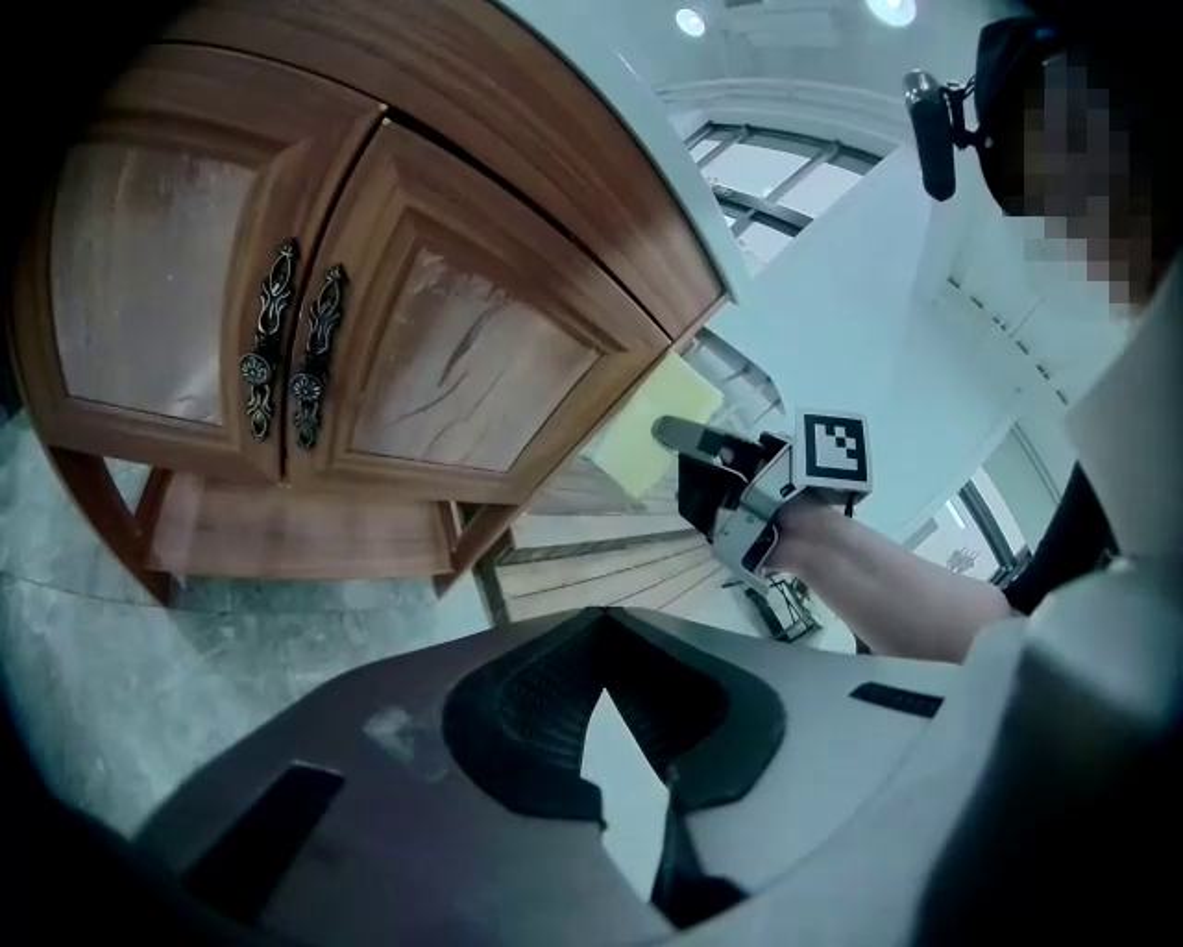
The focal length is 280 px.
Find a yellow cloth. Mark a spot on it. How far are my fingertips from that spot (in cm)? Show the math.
Where the fingertips would meet: at (615, 600), depth ≈ 11.0 cm
Yellow cloth: at (625, 452), depth ≈ 28.7 cm
Forward = object depth - fingertip depth = 28.7 - 11.0 = 17.7 cm
Right of the fingertips ≈ 2.3 cm
Down from the fingertips ≈ -7.4 cm
Straight-line distance = sqrt(forward^2 + right^2 + down^2) = sqrt(17.7^2 + 2.3^2 + (-7.4)^2) = 19.3 cm
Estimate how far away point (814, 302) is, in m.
1.754
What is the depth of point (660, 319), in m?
0.233
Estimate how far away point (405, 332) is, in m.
0.154
